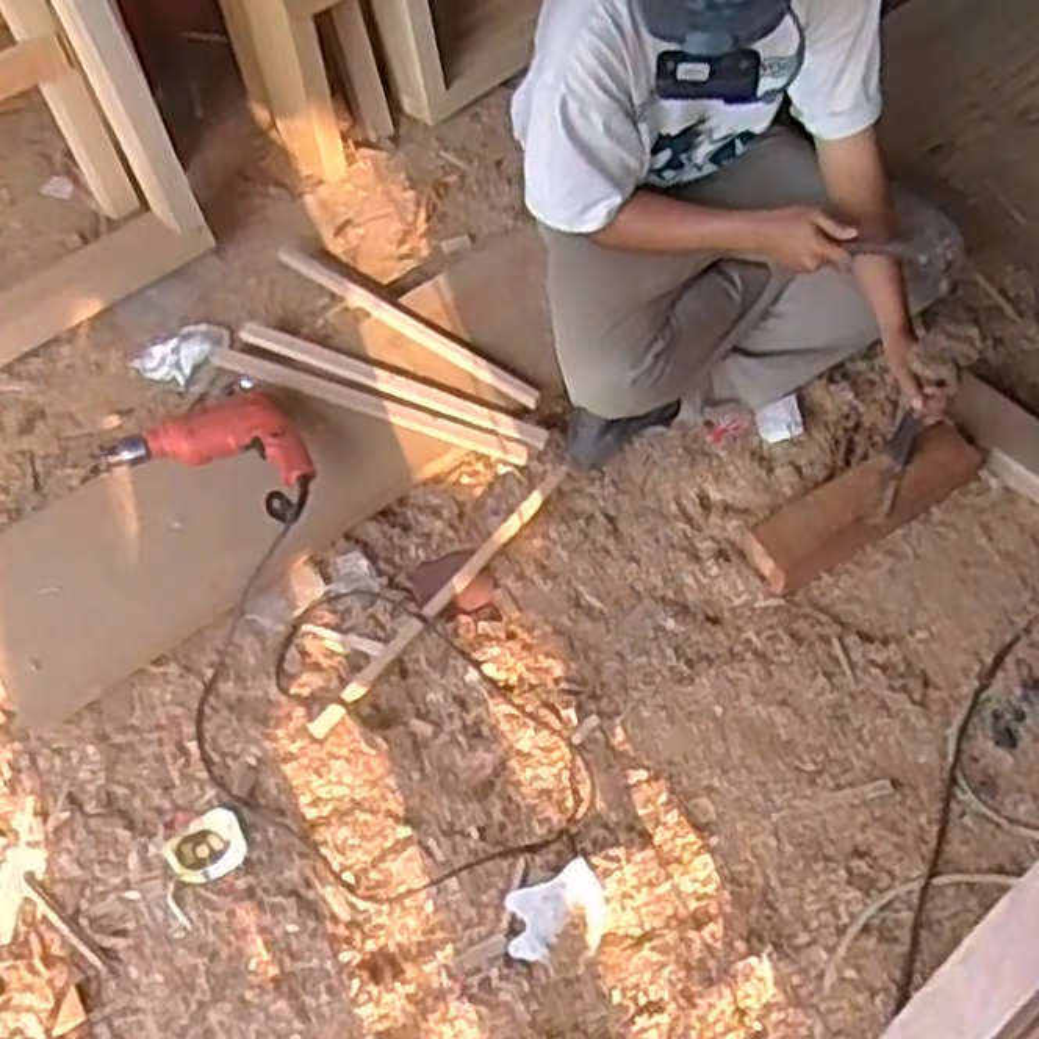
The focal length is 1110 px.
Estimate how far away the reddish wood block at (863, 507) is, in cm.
156.0
